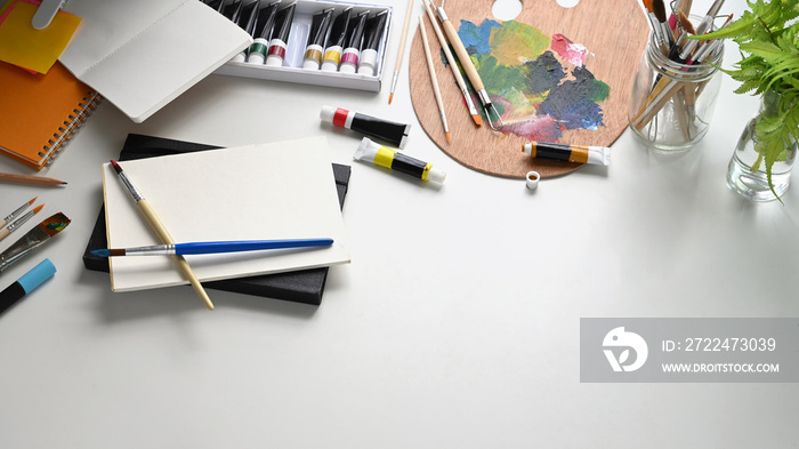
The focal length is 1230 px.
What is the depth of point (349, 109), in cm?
120.4
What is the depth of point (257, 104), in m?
1.208
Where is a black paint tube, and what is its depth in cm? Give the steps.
Location: (366, 125)
Edges: (320, 112), (406, 137)
Apparent size = √((406 − 320)² + (137 − 112)²) = 90 px
Real size ≈ 8.7 cm
Distance from the camera = focal length × real size / apparent size = 1230 × 8.7 / 90 = 118.9 cm
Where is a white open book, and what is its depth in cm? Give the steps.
Location: (226, 210)
Edges: (107, 226), (336, 197)
Apparent size = √((336 − 107)² + (226 − 197)²) = 231 px
Real size ≈ 20.7 cm
Distance from the camera = focal length × real size / apparent size = 1230 × 20.7 / 231 = 110.2 cm
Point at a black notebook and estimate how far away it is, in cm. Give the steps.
Location: (250, 285)
Edges: (120, 159), (323, 280)
Apparent size = √((323 − 120)² + (280 − 159)²) = 236 px
Real size ≈ 20.6 cm
Distance from the camera = focal length × real size / apparent size = 1230 × 20.6 / 236 = 107.4 cm
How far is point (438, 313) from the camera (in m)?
1.070
